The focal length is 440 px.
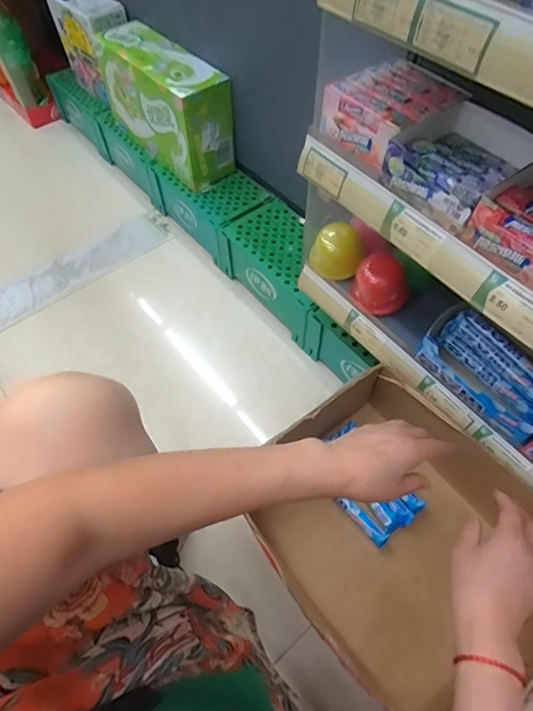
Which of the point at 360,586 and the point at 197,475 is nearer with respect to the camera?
the point at 197,475

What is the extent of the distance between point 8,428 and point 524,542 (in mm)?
433

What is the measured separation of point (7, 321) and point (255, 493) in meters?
0.828

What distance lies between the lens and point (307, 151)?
53.1 centimetres

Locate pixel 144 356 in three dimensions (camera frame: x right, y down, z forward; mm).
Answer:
(-255, 2, 910)

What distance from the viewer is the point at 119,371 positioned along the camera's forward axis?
895 millimetres

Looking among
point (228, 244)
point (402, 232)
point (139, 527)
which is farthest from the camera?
point (228, 244)

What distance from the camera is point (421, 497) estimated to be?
0.643m

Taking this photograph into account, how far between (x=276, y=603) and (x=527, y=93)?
0.682 m

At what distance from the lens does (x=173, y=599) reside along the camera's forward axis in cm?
43.1

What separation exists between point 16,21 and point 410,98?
1.094 meters

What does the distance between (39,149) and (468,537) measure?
5.156 feet

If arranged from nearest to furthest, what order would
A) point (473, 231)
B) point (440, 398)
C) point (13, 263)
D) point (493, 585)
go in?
1. point (493, 585)
2. point (473, 231)
3. point (440, 398)
4. point (13, 263)

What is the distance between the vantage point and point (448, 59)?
0.335 metres

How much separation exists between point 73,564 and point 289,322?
0.650 meters

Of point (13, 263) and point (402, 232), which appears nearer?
point (402, 232)

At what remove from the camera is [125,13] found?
100.0cm

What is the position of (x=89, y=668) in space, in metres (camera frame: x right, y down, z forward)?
(-0.140, 0.247, 0.345)

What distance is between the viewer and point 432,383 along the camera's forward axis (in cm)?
58.7

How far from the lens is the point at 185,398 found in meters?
0.865

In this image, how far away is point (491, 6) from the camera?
30.3cm

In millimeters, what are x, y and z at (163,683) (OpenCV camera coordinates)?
(-88, 281, 374)

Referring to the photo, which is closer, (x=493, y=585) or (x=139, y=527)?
(x=139, y=527)
